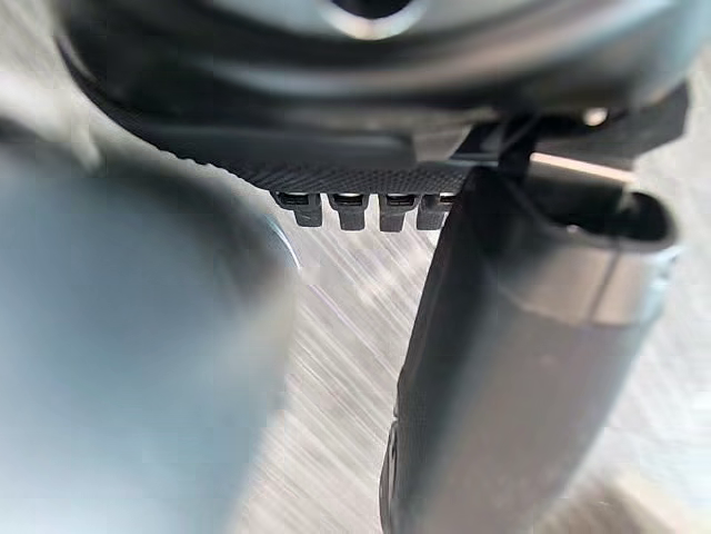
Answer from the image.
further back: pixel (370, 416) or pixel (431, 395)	pixel (370, 416)
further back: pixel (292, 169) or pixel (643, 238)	pixel (292, 169)
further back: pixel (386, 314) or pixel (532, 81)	pixel (386, 314)
